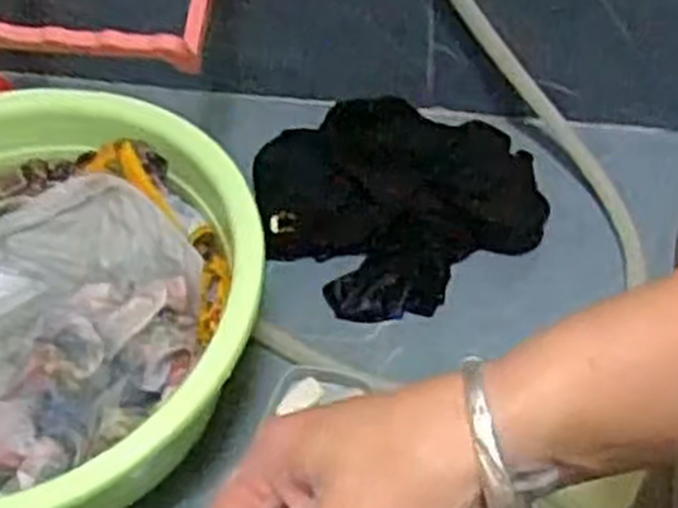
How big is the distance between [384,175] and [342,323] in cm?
15.9

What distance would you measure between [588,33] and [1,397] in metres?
0.637

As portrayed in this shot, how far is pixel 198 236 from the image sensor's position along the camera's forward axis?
2.666 ft

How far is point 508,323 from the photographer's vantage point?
883 millimetres

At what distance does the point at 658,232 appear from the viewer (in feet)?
3.061

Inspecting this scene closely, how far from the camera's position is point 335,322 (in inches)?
35.31

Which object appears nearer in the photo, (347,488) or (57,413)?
(347,488)

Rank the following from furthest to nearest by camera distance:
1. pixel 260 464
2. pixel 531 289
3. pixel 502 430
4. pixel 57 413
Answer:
pixel 531 289 → pixel 57 413 → pixel 260 464 → pixel 502 430

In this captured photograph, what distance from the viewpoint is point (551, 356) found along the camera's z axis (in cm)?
30.2

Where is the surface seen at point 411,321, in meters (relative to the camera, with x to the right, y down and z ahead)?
(0.067, 0.062, 0.902)

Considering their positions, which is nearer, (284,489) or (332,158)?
(284,489)

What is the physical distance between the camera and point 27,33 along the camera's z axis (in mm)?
812

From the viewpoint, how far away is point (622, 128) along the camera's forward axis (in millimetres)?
1023

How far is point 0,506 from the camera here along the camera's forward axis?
0.635 metres

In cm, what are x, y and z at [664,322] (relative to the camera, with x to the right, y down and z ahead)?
(10.2, 2.1, 30.0)

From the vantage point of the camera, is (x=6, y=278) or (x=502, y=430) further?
(x=6, y=278)

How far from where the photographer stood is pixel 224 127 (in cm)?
112.9

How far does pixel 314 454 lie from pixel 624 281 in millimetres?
650

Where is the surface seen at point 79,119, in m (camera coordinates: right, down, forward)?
(-0.221, -0.114, 0.851)

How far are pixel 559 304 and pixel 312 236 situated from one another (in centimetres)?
24.2

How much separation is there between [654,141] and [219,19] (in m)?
0.470

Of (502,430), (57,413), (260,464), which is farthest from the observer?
(57,413)

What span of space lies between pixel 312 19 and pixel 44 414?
1.634 ft
